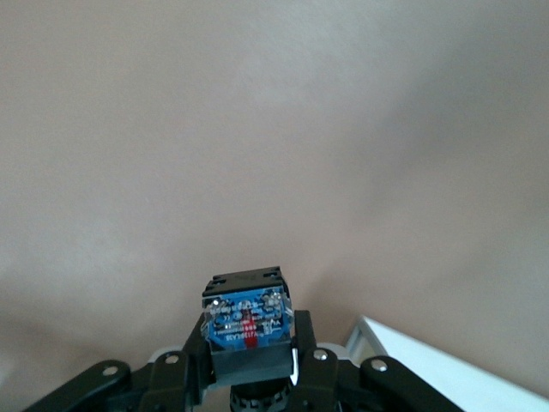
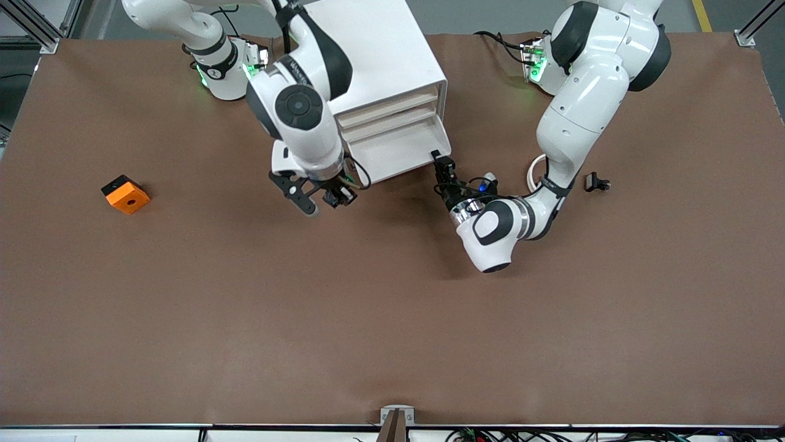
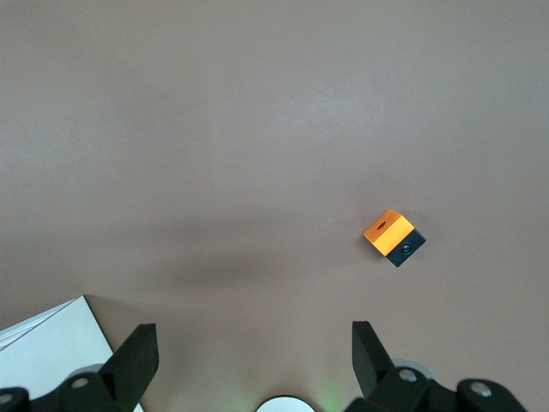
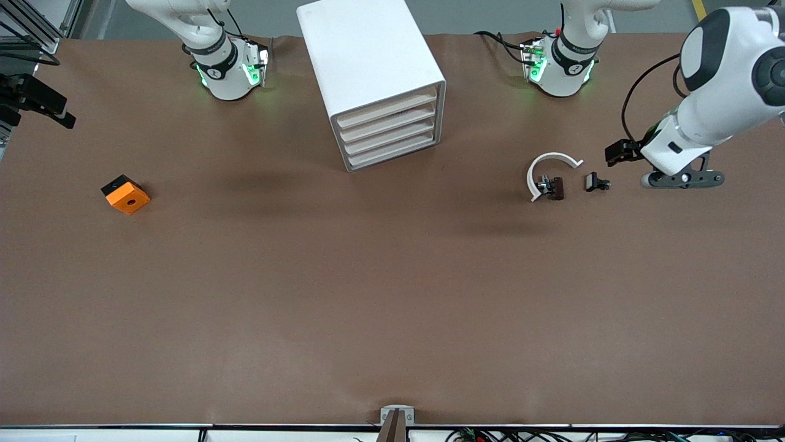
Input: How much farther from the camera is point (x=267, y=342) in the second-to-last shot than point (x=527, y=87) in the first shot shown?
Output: 34.4 centimeters.
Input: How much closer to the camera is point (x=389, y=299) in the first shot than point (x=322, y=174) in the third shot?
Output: 25.6 centimeters.
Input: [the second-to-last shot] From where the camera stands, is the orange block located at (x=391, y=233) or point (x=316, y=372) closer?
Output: The orange block located at (x=391, y=233).
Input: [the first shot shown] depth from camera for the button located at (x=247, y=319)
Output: 12.8 centimeters.
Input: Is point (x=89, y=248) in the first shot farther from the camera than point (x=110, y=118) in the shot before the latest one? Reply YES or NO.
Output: NO.
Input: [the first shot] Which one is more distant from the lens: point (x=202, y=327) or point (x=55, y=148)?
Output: Point (x=55, y=148).
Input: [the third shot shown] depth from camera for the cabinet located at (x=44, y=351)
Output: 54.5 centimeters.
